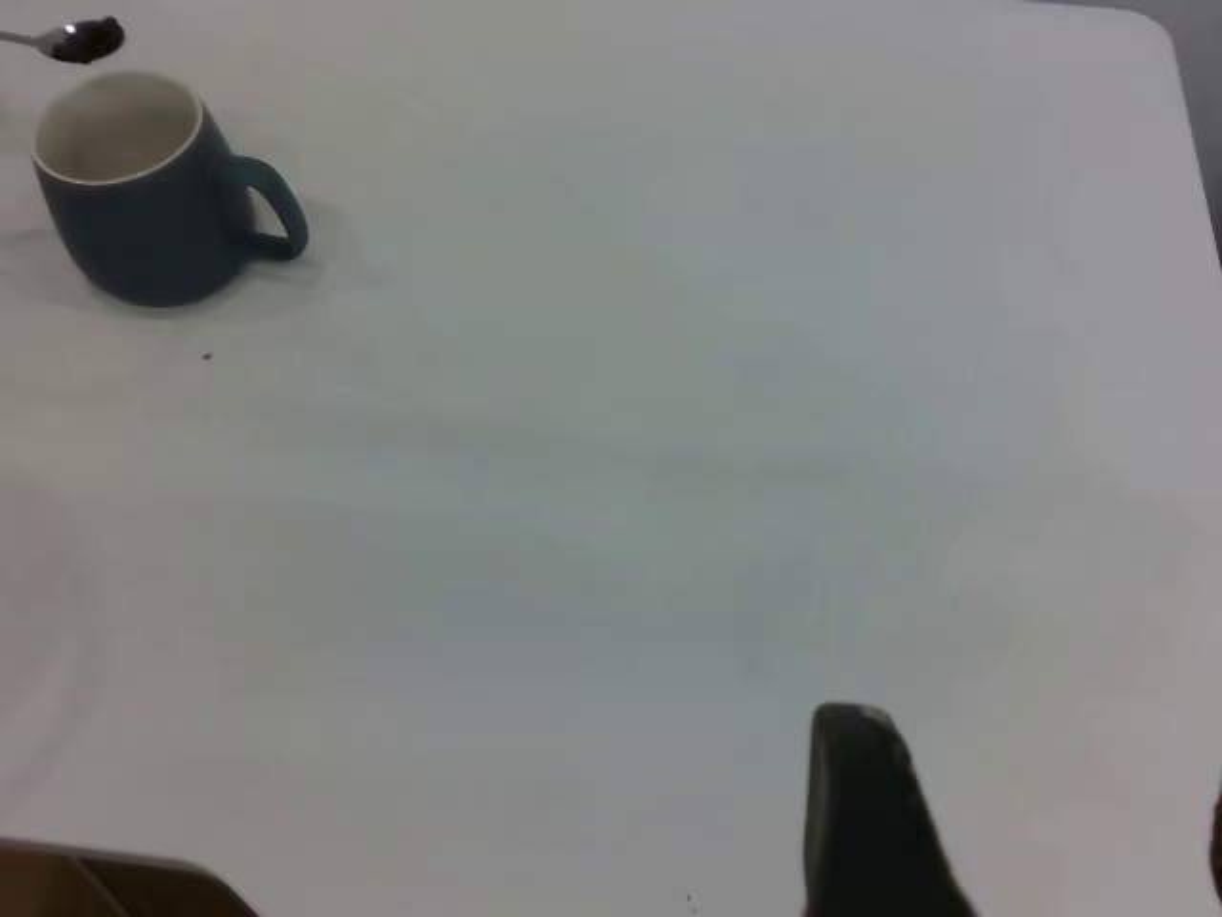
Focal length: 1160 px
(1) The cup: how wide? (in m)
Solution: It measures about 0.090 m.
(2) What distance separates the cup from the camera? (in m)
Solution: Roughly 0.540 m.
